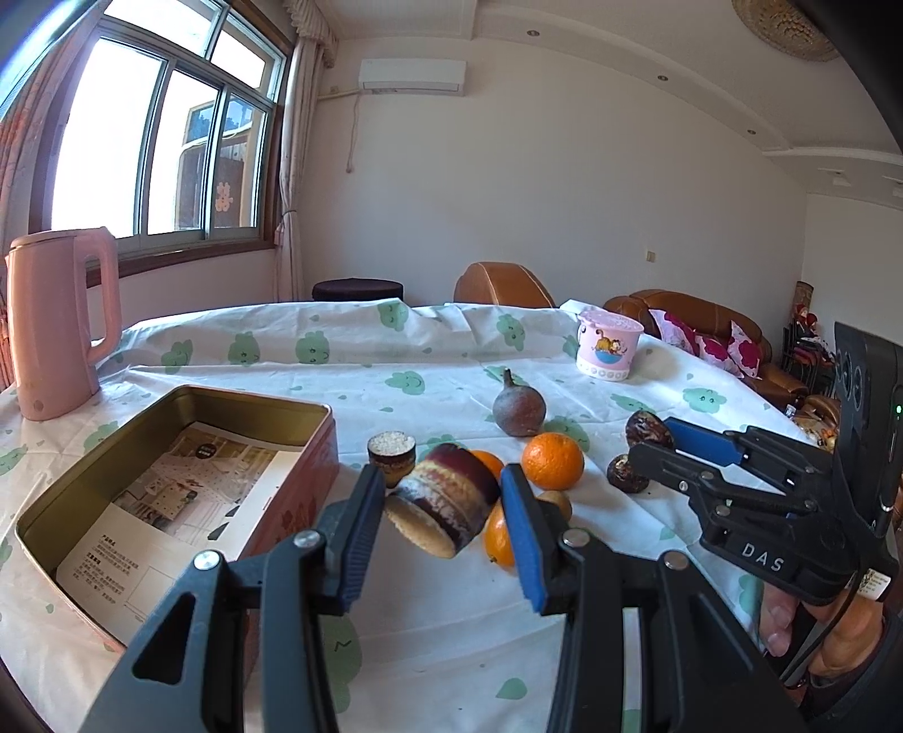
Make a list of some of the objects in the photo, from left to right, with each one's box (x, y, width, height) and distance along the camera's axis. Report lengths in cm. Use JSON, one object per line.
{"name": "brown leather chair", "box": [454, 262, 102, 46], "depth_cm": 145.3}
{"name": "orange fruit", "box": [483, 501, 32, 66], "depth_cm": 16.6}
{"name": "orange fruit", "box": [521, 432, 63, 59], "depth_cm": 22.6}
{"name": "pink plastic cup", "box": [576, 308, 68, 74], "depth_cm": 43.9}
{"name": "pink floral pillow", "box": [650, 310, 49, 46], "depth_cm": 196.2}
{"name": "pink floral pillow", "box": [696, 334, 47, 43], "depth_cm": 195.3}

